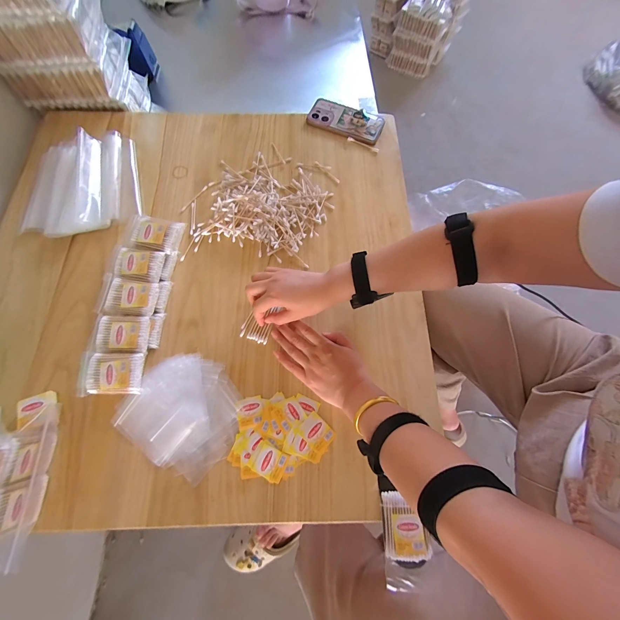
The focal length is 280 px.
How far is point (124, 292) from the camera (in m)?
0.444
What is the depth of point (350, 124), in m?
0.604
